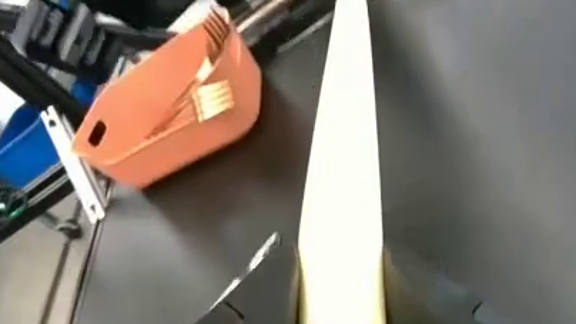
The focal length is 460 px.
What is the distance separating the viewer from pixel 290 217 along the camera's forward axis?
1.150ft

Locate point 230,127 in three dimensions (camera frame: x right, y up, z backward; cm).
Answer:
(-5.5, 3.2, -44.3)

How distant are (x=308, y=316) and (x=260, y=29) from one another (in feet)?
1.668

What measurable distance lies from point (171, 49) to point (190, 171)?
5.79 inches

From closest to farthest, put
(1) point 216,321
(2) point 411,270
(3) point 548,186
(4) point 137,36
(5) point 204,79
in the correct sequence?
(1) point 216,321, (2) point 411,270, (3) point 548,186, (4) point 137,36, (5) point 204,79

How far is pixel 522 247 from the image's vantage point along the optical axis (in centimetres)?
23.1

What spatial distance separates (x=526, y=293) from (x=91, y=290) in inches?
15.69

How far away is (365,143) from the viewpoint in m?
0.120

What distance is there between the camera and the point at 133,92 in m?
0.553

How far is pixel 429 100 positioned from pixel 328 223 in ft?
0.868

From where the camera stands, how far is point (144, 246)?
45.1 cm

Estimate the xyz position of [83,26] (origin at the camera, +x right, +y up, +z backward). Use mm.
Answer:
(-118, 78, -272)

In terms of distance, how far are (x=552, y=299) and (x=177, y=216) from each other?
0.334 metres

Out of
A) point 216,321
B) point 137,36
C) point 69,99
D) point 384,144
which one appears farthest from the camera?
point 69,99

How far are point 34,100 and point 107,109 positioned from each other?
0.295ft

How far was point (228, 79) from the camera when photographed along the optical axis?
42.2 centimetres

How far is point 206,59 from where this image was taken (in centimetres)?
51.0

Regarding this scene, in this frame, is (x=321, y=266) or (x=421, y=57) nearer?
(x=321, y=266)

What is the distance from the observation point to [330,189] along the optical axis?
0.366ft

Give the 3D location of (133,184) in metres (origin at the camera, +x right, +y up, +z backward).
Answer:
(-0.167, -0.025, -0.500)

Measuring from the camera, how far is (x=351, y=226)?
105 millimetres

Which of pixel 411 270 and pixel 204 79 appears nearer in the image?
pixel 411 270

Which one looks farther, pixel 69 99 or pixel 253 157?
pixel 69 99
